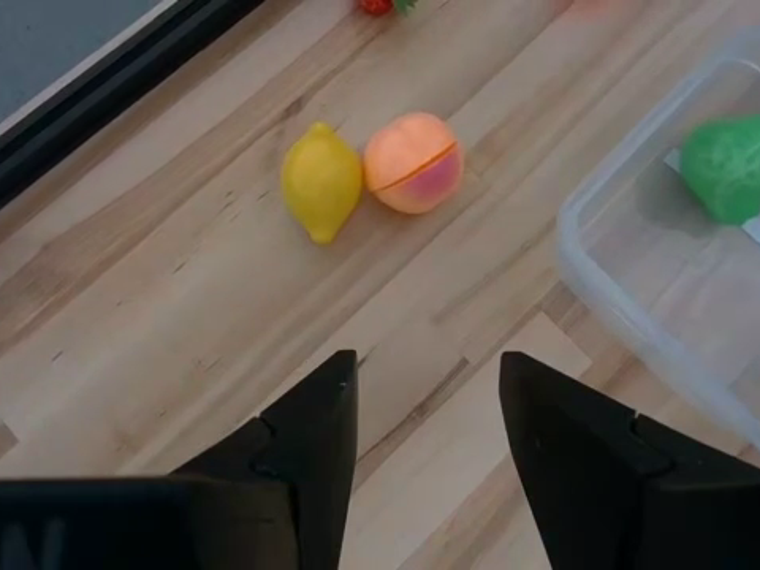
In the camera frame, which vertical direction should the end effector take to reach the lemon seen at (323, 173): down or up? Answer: up
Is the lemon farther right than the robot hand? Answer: no
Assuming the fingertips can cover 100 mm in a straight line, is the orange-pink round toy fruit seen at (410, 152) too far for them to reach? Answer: yes
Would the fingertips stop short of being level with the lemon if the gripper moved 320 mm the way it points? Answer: no
